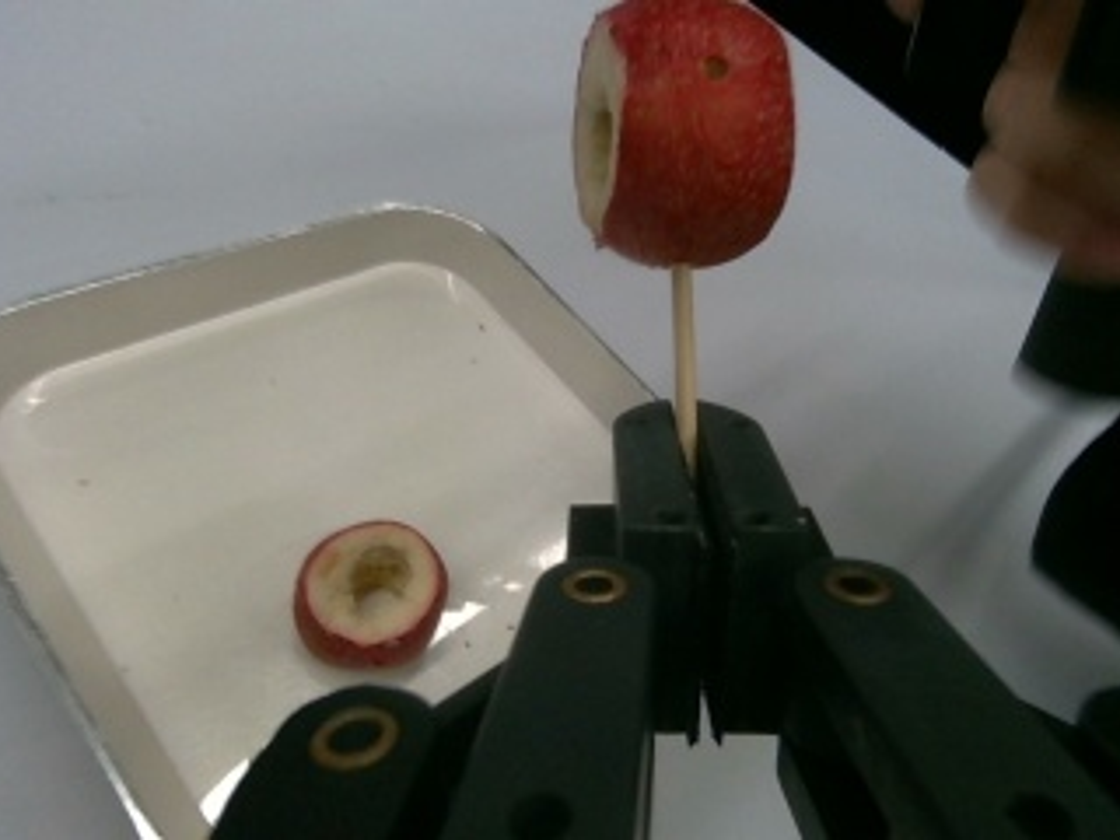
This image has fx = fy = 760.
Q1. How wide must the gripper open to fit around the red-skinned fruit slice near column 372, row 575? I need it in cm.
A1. 2.9 centimeters

